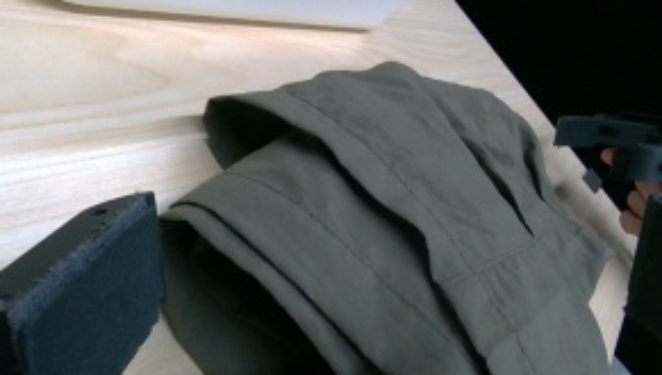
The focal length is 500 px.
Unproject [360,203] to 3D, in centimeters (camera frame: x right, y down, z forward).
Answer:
(0.9, 0.5, 14.9)

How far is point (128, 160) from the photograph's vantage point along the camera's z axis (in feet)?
0.554

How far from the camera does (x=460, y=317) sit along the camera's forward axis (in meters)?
0.133

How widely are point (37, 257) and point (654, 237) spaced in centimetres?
9.2

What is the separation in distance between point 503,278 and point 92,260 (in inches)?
4.97

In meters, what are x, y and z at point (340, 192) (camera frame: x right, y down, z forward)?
(0.003, 0.001, 0.148)

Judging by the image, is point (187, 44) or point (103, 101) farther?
point (187, 44)

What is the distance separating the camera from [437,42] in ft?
1.459

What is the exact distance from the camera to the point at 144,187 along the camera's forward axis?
16.7 centimetres

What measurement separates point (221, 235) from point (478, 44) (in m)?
0.471

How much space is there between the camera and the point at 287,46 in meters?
0.275

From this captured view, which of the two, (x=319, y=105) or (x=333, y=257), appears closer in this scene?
(x=333, y=257)

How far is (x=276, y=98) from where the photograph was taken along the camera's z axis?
0.173 metres

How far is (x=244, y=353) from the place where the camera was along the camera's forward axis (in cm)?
15.1

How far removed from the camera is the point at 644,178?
0.307m

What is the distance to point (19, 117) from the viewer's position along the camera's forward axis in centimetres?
15.3

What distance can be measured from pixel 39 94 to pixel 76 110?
0.037 feet

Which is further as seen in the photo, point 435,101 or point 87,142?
point 435,101

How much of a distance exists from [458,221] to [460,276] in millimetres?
23

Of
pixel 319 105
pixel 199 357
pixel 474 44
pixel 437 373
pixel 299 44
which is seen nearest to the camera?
pixel 437 373

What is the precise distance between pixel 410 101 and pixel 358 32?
0.153 metres

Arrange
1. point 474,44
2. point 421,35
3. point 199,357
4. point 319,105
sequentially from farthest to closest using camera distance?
point 474,44, point 421,35, point 319,105, point 199,357

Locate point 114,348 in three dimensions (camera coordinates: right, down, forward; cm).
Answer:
(-3.1, 2.3, 7.3)
